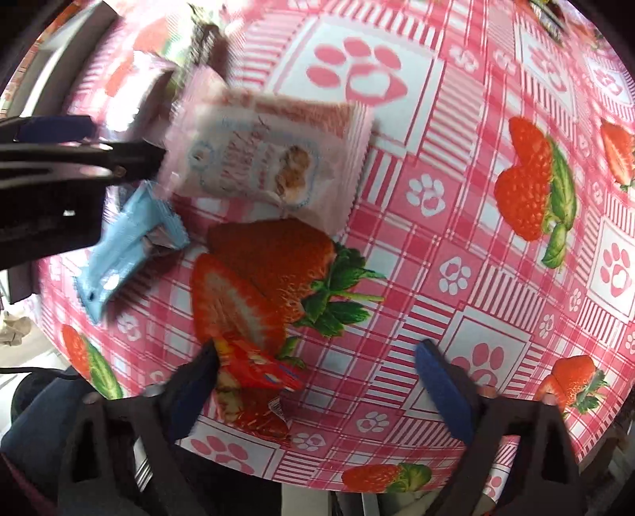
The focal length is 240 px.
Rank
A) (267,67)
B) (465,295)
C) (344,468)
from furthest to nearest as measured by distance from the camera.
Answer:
(344,468)
(465,295)
(267,67)

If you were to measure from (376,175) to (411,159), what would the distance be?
0.57 inches

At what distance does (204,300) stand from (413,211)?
85 millimetres

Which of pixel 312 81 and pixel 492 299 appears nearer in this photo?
pixel 312 81

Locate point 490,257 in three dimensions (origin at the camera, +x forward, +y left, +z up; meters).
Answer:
(0.083, -0.070, 0.006)

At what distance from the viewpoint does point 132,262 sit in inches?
3.03

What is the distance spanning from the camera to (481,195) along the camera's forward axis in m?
0.077

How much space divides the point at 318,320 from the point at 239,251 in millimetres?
38

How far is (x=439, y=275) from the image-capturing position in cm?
8.6

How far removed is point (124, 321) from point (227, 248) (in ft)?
0.239

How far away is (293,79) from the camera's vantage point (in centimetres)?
6.8

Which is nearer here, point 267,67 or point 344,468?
point 267,67

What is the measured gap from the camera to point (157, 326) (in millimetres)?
93

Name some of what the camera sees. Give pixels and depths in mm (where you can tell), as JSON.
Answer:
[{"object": "pink-white packet", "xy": [262, 155], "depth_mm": 67}, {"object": "red packet", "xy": [254, 381]}]

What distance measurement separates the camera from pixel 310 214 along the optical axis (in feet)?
0.258

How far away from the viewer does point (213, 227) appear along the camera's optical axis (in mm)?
84

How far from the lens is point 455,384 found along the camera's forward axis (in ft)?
0.226

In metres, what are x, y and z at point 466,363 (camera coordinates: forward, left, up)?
(0.096, -0.069, -0.044)
